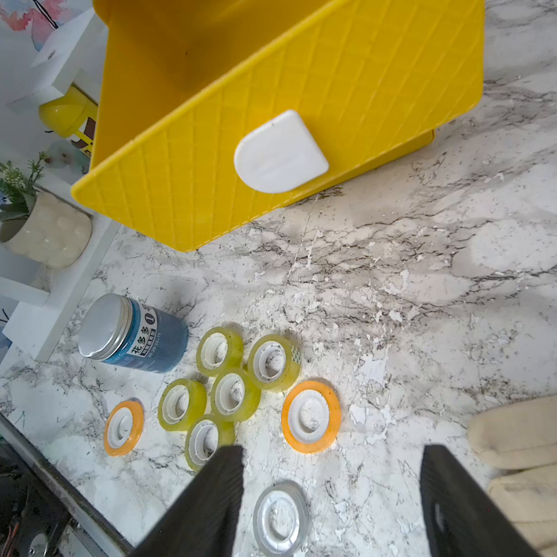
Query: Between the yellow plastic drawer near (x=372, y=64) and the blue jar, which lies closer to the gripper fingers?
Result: the yellow plastic drawer
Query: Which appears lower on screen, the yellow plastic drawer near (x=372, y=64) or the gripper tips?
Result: the gripper tips
